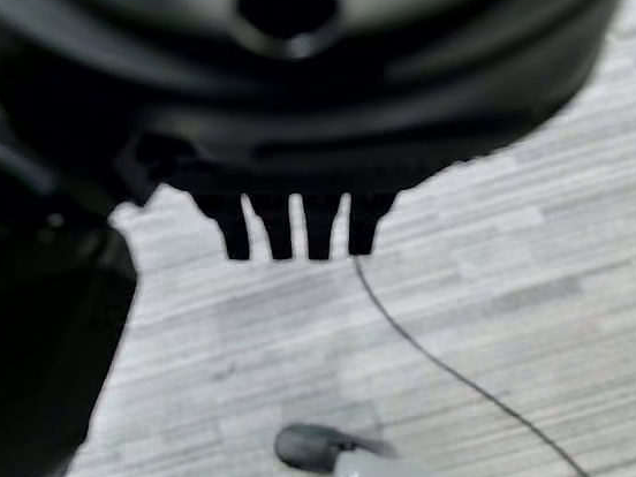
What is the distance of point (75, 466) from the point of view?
562 mm

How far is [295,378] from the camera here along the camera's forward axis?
1.909 feet

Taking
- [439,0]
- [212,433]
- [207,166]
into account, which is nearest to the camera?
[439,0]

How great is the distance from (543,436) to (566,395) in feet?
0.247

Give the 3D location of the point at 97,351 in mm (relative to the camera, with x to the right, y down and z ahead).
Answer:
(-45, 23, 68)

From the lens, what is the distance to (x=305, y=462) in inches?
19.95

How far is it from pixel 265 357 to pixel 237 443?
0.143m

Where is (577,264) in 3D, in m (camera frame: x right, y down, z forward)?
(0.455, 0.047, 0.620)

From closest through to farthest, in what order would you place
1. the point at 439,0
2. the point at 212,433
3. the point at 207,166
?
the point at 439,0
the point at 207,166
the point at 212,433

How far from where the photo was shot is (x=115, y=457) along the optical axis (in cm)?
55.9

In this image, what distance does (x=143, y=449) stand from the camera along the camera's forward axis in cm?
56.0

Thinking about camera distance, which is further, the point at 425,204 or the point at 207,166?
the point at 425,204

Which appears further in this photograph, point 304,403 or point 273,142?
point 304,403

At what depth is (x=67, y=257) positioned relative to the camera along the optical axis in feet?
0.204

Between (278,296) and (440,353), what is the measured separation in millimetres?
298

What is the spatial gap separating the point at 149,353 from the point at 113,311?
2.081ft

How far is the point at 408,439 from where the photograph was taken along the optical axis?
21.45 inches

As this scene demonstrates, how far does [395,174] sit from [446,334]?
580 mm

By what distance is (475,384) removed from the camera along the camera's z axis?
56.8 centimetres

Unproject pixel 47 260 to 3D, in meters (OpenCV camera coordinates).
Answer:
(-0.047, 0.004, 0.059)

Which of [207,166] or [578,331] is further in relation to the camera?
[578,331]

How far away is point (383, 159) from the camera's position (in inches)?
2.81

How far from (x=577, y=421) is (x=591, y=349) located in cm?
11.7
